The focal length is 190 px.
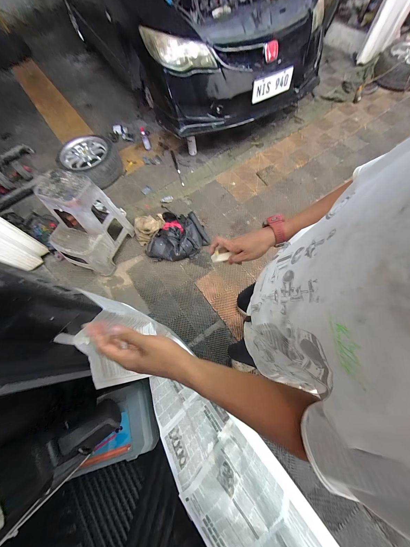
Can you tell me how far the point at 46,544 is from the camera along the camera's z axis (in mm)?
537

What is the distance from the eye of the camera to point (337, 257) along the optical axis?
0.825 feet

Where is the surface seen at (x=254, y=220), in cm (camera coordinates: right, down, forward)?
(44.0, -46.7, 176.1)

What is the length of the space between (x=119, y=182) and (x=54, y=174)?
719mm

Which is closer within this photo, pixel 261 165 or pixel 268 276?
pixel 268 276

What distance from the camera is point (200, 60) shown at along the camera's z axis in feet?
4.65

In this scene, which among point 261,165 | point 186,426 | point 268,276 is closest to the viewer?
point 268,276

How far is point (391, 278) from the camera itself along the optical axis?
17.5cm

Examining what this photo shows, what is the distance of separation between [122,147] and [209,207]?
119.6cm

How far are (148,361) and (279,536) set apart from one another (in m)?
0.79

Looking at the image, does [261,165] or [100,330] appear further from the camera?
[261,165]

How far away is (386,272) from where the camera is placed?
0.594 ft

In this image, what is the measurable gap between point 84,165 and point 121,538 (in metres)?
2.33

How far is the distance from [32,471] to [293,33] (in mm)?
2726

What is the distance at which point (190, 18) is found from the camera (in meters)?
1.43

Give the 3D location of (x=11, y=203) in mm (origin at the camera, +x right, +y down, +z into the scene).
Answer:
(-1825, -646, 1803)

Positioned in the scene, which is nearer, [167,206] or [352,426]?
[352,426]

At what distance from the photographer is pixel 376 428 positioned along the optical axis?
0.17 m

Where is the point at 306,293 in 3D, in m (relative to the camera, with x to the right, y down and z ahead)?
(0.154, 0.032, 0.294)

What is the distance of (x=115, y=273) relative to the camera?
162.1cm

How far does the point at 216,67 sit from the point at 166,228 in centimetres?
119.4

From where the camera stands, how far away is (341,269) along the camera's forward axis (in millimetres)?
237

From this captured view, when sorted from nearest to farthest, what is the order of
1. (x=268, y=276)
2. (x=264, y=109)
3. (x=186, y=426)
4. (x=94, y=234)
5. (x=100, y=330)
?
(x=100, y=330)
(x=268, y=276)
(x=186, y=426)
(x=94, y=234)
(x=264, y=109)
